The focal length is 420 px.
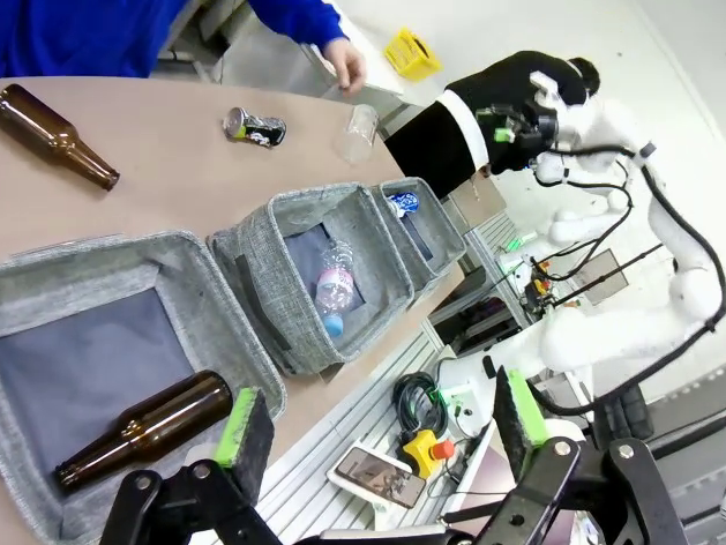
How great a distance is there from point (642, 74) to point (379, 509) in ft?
10.742

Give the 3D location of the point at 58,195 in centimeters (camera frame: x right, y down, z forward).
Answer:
(-34.6, -8.9, 38.2)

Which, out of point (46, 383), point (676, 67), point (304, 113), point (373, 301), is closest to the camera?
point (46, 383)

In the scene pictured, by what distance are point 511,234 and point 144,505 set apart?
267.3 cm

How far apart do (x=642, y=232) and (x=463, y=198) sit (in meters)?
1.786

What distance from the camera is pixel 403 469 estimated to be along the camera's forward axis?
2.219 ft

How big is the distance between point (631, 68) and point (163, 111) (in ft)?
10.536

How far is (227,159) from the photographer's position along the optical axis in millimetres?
639

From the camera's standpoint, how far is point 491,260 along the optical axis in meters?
1.840

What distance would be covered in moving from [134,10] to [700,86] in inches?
134.75

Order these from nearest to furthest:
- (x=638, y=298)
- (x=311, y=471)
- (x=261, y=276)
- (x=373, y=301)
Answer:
(x=261, y=276) → (x=311, y=471) → (x=373, y=301) → (x=638, y=298)

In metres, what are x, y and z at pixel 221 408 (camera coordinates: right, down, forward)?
(-0.138, 0.132, 0.377)

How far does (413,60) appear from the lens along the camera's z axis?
2056 millimetres

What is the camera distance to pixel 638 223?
2.727 m

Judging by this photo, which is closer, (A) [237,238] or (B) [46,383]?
(B) [46,383]

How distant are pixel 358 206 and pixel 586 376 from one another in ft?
6.506

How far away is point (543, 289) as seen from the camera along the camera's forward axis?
2064 mm

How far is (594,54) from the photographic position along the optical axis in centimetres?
251.1

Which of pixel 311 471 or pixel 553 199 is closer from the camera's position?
pixel 311 471

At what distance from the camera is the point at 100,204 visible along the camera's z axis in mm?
425

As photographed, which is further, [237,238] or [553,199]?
[553,199]

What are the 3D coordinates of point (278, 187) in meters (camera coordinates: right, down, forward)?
(-0.146, -0.148, 0.709)

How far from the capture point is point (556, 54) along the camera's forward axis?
2658mm
